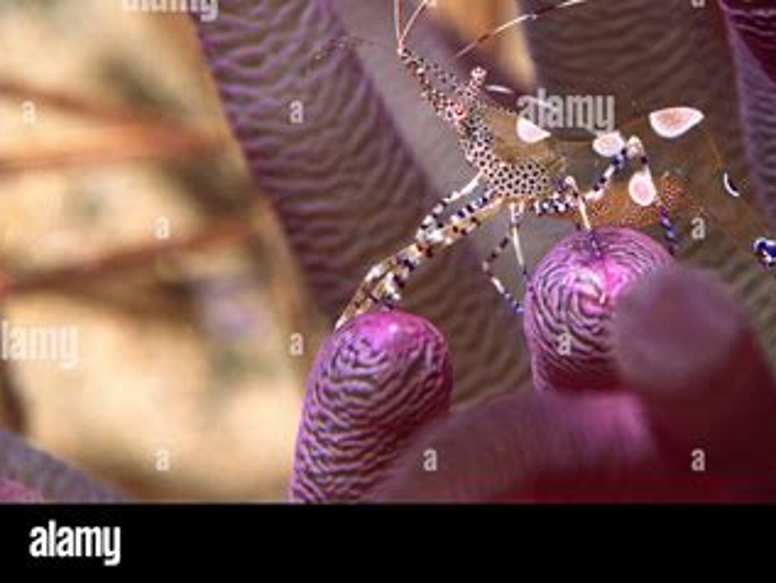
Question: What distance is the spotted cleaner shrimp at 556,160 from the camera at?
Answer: Its depth is about 10.0 centimeters.

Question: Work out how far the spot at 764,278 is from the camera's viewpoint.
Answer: Approximately 10.0 centimeters.

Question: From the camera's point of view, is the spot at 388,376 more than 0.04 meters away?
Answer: Yes.

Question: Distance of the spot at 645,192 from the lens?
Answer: The camera is 9.8 centimeters from the spot at 645,192.

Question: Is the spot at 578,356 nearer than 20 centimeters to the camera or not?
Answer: Yes.

